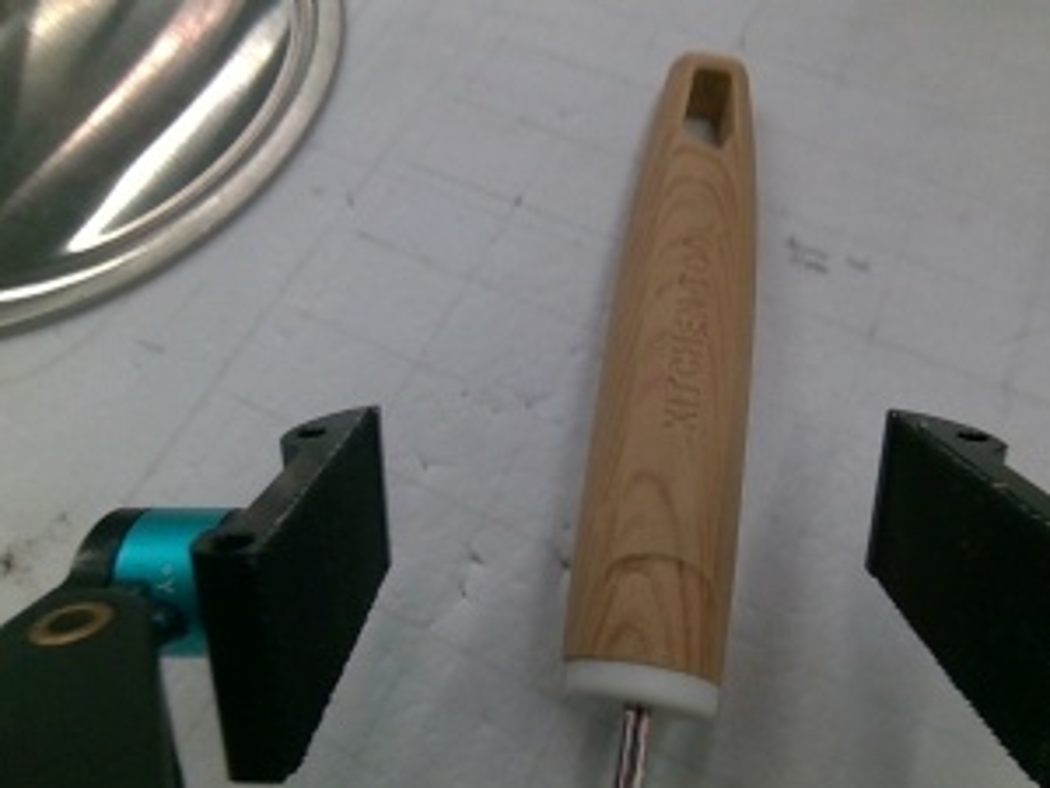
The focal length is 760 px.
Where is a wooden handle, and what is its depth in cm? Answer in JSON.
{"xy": [663, 495], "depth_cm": 10.3}
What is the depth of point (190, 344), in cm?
13.8
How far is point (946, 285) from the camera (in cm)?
14.1
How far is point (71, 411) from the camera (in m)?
0.132
